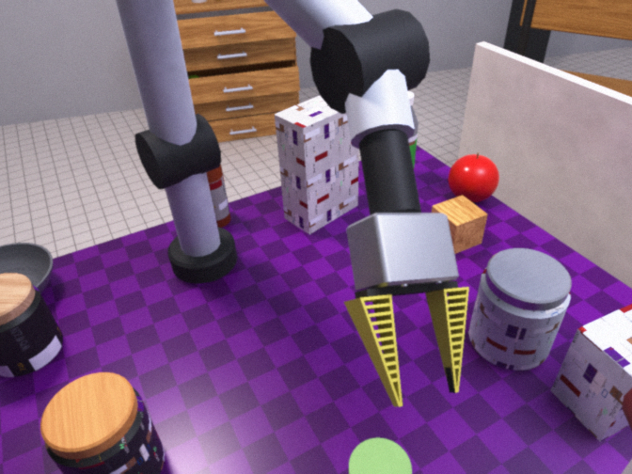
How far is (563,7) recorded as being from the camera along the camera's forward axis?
4.850 ft

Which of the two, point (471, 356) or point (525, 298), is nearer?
point (525, 298)

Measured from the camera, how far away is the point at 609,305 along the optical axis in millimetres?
615

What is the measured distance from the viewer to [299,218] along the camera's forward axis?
0.749 metres

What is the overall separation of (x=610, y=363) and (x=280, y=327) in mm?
350

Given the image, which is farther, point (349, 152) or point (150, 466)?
point (349, 152)

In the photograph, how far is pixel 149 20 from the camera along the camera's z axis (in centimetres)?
47.6

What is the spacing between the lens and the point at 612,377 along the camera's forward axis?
44.0 cm

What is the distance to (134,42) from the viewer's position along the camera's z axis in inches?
19.30

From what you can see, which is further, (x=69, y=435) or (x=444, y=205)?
(x=444, y=205)

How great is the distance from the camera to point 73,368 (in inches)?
22.66

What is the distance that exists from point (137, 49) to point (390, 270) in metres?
0.340

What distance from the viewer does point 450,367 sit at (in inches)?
15.10

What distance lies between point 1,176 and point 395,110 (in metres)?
2.199

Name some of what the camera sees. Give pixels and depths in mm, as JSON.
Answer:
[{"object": "jar", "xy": [101, 428], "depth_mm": 400}]

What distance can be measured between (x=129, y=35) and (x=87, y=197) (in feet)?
5.331

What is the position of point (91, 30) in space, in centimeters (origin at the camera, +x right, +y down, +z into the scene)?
(-103.1, -95.0, 231.5)

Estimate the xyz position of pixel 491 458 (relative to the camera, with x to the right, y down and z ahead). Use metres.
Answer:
(0.168, 0.211, 0.471)
